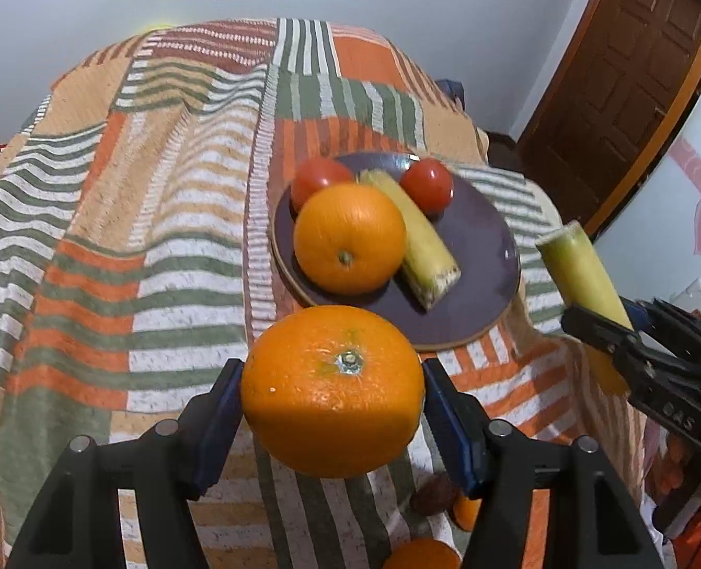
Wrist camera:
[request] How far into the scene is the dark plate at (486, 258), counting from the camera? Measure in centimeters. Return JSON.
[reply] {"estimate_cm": 24.3}
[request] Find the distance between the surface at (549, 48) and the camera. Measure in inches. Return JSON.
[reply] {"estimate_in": 51.5}
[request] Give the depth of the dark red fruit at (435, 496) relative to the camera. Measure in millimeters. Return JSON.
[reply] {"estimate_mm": 130}
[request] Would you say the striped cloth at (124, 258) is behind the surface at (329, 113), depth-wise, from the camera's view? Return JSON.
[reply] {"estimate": false}
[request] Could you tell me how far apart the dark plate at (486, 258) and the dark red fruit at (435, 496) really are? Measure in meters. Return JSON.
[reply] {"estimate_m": 0.181}
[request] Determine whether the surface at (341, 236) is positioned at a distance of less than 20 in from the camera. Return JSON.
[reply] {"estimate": true}
